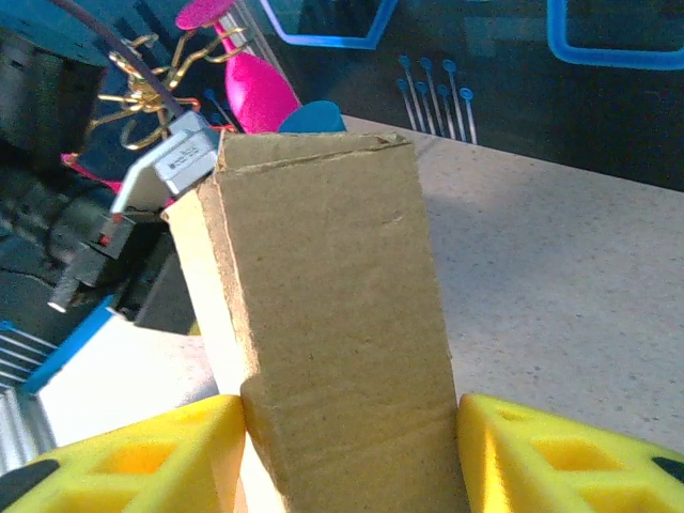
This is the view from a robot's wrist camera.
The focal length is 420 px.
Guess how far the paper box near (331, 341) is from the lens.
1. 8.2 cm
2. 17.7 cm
1
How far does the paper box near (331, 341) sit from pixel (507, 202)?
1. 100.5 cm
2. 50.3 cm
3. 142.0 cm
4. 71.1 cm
2
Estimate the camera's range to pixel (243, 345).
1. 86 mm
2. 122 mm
1
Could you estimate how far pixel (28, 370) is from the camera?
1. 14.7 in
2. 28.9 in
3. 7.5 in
2
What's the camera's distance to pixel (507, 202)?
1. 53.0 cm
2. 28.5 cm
1
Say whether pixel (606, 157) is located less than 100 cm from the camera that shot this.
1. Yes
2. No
1
